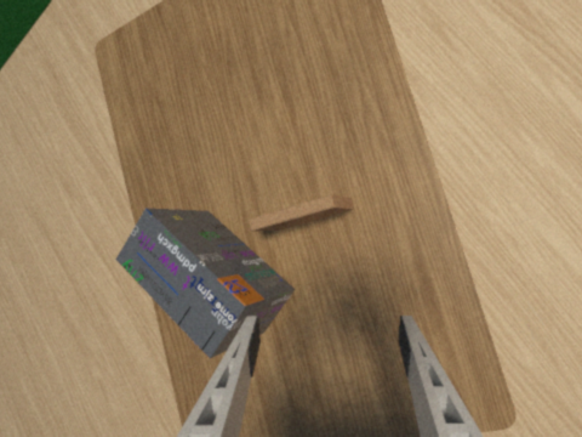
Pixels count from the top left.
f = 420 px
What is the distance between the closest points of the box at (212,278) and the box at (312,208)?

2.8 centimeters

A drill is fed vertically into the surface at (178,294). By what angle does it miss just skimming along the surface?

90°

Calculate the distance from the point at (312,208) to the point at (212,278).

8.0 centimeters

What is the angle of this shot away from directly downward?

27°

